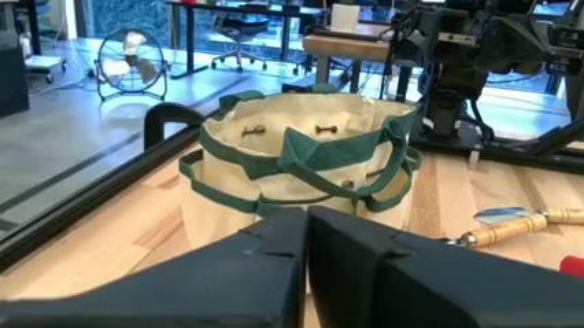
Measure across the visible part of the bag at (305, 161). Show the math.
True span ≈ 20.4 cm
Edges: (181, 173), (417, 151)
Apparent span = sqrt((417 - 181)^2 + (173 - 151)^2) = 237 px
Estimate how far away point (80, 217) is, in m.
0.454
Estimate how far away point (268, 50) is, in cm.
443.7
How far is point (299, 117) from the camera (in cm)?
40.1
